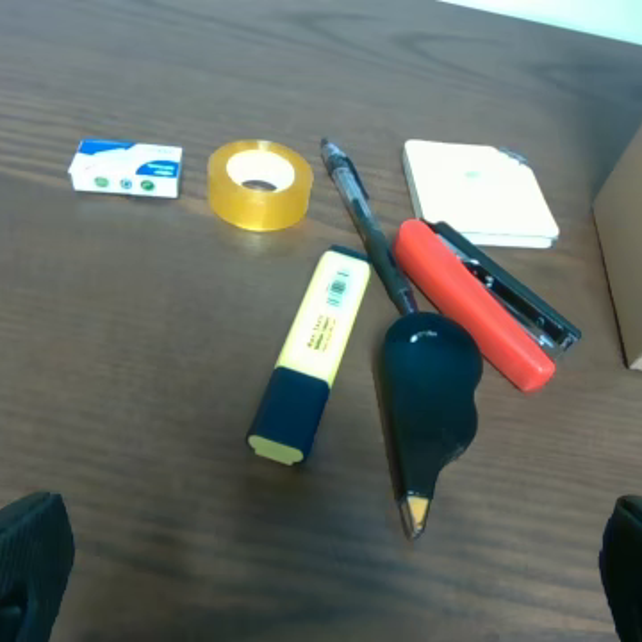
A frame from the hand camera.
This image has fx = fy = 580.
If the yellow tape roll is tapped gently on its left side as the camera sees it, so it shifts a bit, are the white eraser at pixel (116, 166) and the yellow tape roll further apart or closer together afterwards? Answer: further apart
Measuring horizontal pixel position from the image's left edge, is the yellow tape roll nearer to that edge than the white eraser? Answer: no
